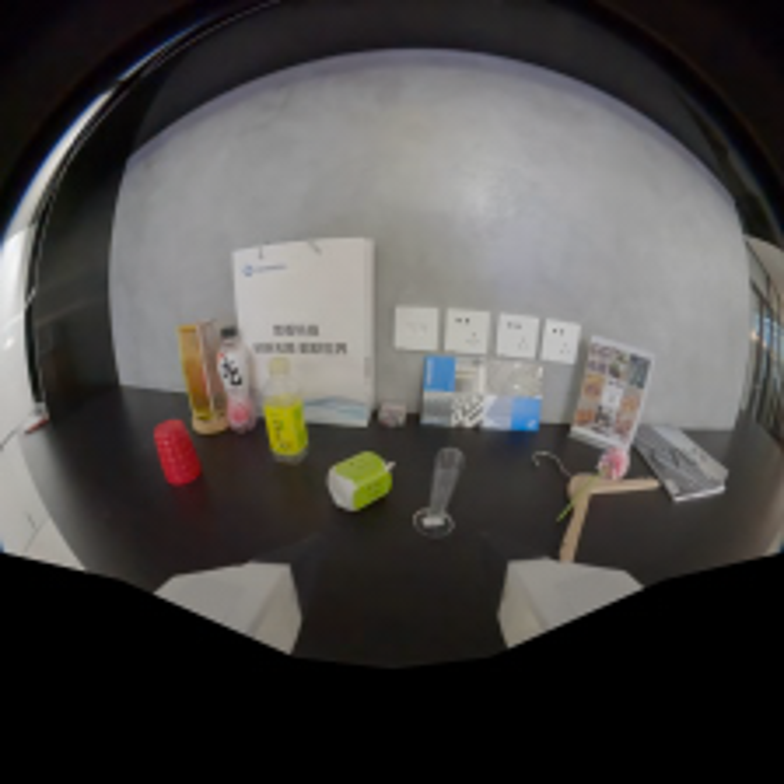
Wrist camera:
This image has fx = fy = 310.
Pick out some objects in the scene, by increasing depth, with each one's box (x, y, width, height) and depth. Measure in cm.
1. green tissue pack: [329, 452, 63, 59], 36.5 cm
2. red plastic cup: [154, 420, 46, 66], 37.9 cm
3. wooden clothes hanger: [532, 452, 130, 112], 39.6 cm
4. yellow drink bottle: [262, 357, 46, 109], 43.8 cm
5. clear pink drink bottle: [217, 326, 42, 108], 49.4 cm
6. blue and white box: [420, 357, 122, 73], 60.1 cm

